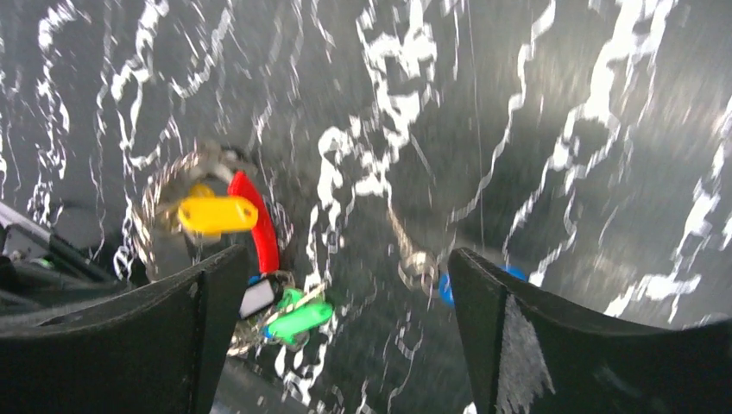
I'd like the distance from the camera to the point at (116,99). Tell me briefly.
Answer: 32.4cm from the camera.
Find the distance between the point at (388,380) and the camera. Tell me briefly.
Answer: That's 26.5cm.
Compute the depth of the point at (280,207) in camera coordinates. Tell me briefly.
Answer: Roughly 27.3cm.
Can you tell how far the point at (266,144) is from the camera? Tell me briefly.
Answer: Its depth is about 26.7cm.
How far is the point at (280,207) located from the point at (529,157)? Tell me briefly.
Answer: It comes to 16.9cm.
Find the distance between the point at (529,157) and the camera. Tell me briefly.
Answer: 19.8cm, roughly.
